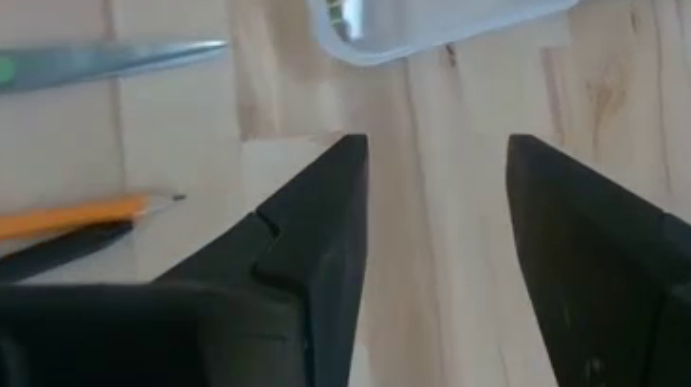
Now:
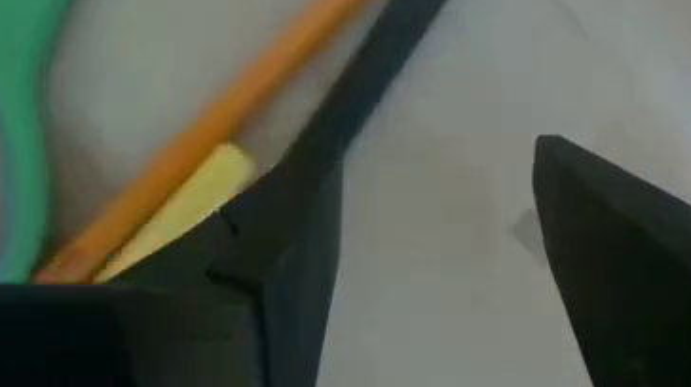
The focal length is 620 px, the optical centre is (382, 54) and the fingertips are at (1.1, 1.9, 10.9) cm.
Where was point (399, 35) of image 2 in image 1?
[38, 261]
